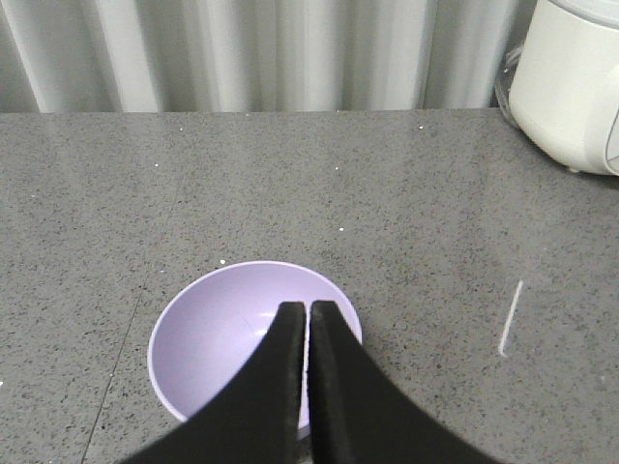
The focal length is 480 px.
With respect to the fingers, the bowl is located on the left.
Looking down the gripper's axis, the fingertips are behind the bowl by 196mm.
